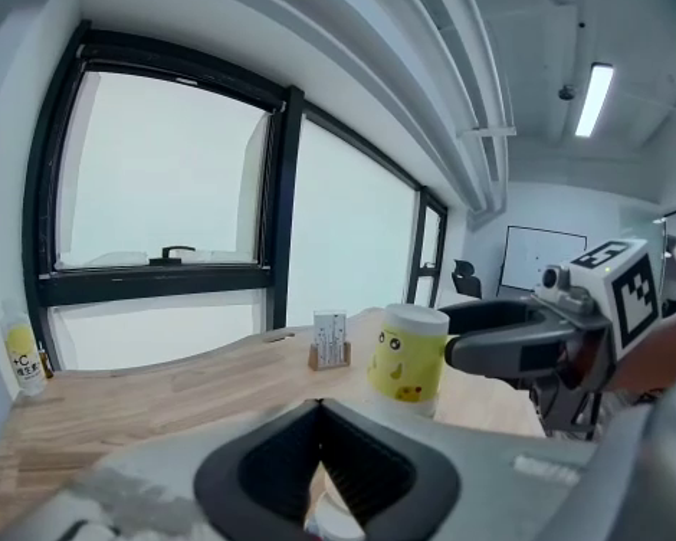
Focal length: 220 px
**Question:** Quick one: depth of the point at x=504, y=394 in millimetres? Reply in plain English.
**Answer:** Relative to the camera, the point at x=504, y=394 sits at a depth of 423 millimeters.

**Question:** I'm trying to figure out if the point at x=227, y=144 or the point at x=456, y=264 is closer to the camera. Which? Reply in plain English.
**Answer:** Of the point at x=227, y=144 and the point at x=456, y=264, the one in front from the camera's view is the point at x=227, y=144.

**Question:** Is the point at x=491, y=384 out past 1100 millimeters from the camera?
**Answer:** No.

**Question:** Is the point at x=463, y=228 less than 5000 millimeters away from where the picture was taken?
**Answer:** Yes.

